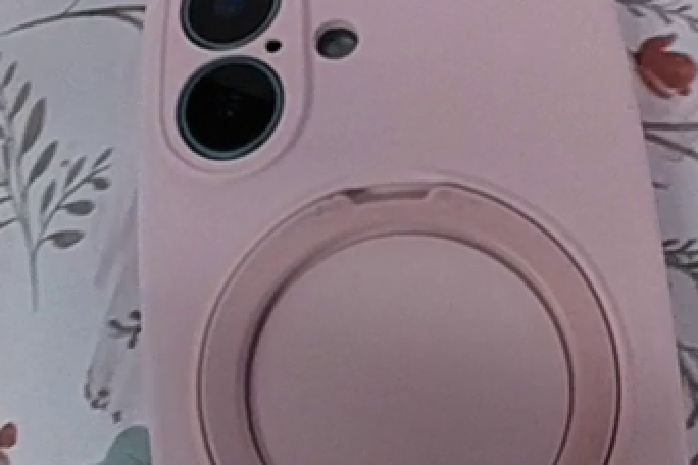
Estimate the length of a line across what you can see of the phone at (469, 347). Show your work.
Actual span ≈ 7.3 cm
Edges: (148, 376), (673, 330)
Apparent span = √((673 − 148)² + (376 − 330)²) = 527 px
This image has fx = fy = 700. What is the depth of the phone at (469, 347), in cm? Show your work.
Distance from the camera = focal length × actual span / apparent span = 700 × 7.3 / 527 = 9.7 cm
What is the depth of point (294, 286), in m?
0.092
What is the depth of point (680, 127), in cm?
10.7
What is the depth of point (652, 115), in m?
0.108
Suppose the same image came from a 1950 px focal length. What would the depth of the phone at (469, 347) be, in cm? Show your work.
Distance from the camera = focal length × actual span / apparent span = 1950 × 7.3 / 527 = 27.0 cm
